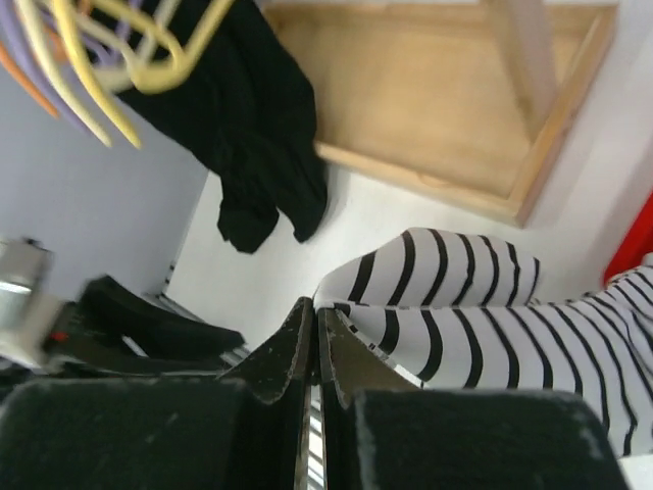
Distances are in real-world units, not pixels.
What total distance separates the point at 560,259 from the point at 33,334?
469 millimetres

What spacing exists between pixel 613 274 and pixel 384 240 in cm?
27.2

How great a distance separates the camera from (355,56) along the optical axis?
0.629 metres

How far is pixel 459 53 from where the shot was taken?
0.529 m

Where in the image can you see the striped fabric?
(458, 306)

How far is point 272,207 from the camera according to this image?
665 millimetres

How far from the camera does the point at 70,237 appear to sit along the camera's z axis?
715mm

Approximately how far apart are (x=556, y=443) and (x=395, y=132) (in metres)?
0.566

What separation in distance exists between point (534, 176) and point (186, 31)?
19.12 inches

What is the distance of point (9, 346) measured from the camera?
23.5cm

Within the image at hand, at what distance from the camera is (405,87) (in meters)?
0.567

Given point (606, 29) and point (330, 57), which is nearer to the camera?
point (606, 29)

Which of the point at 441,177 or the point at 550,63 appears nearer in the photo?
the point at 550,63

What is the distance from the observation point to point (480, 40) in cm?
51.6

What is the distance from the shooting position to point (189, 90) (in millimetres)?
596

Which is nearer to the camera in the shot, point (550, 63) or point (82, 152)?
point (550, 63)

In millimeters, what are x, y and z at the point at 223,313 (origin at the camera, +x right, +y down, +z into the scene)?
(-178, 113, 693)

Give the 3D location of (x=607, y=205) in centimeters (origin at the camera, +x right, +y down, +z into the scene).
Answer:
(29.1, -4.4, 40.9)
